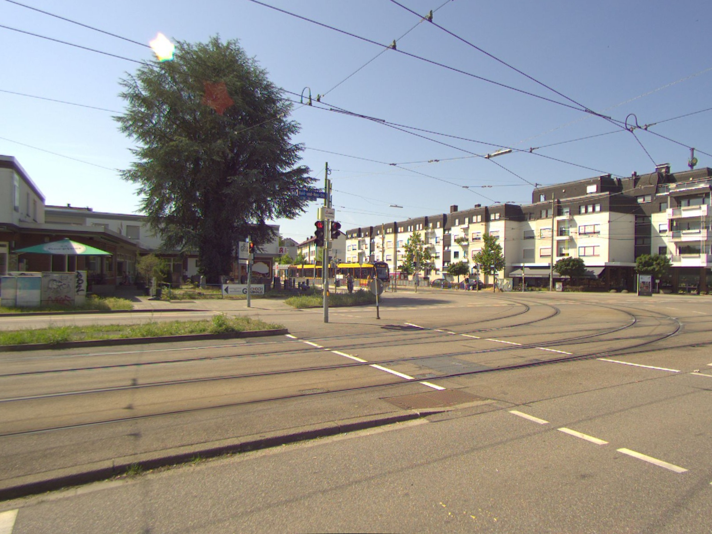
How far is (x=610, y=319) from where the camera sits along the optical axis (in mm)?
15935

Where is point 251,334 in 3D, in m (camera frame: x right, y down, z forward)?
(-2.57, 1.60, 10.78)

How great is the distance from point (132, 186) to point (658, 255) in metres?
57.1

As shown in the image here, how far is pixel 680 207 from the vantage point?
53.3m

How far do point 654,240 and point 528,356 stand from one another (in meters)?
60.8

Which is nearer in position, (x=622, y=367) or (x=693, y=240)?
(x=622, y=367)

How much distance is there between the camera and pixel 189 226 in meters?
36.0

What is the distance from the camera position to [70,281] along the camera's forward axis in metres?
18.5

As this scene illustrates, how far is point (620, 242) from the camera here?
5872 cm

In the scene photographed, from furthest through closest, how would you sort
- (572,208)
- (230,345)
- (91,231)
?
(572,208) → (91,231) → (230,345)

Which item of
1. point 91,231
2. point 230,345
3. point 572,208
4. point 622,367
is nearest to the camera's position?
point 622,367

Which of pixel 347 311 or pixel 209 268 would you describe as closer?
pixel 347 311

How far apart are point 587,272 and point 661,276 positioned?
9847 millimetres

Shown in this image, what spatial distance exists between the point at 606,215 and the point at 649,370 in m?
57.8

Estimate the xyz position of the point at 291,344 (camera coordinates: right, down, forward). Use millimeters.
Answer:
(-1384, 1592, 9381)

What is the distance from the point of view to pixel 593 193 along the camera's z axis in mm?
58228

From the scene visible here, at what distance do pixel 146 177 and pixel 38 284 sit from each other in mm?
13236

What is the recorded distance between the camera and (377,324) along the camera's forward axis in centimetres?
1305

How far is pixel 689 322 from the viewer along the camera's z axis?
15355 mm

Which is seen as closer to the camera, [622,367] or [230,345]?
[622,367]

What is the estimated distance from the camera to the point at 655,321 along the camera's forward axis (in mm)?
15567

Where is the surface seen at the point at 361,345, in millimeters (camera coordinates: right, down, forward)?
(104, 1614, 9342)

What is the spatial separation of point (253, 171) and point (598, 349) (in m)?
25.0
